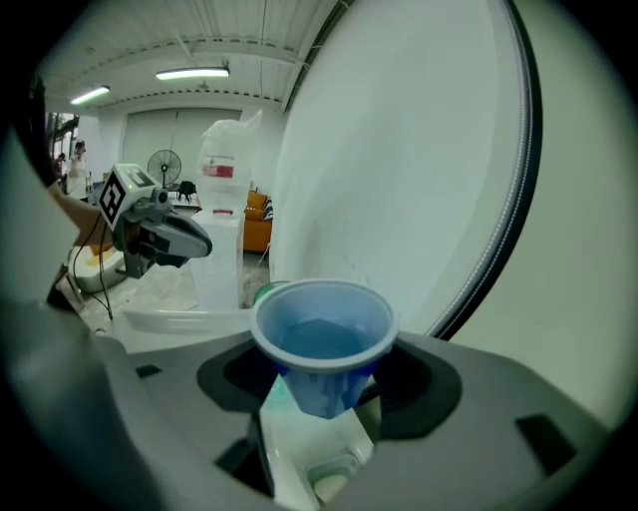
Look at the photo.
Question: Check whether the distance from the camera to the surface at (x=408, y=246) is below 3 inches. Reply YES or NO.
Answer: NO

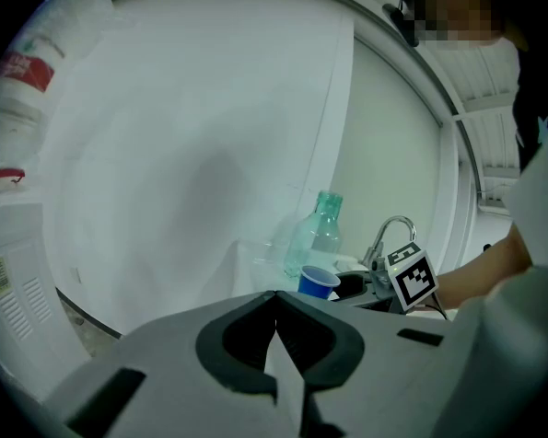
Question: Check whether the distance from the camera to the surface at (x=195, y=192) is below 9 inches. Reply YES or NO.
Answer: NO

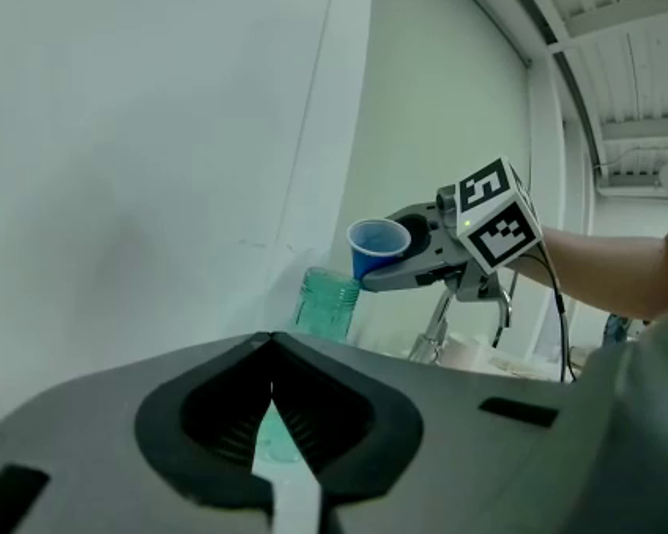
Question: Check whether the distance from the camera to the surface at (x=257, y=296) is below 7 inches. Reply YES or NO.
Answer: NO

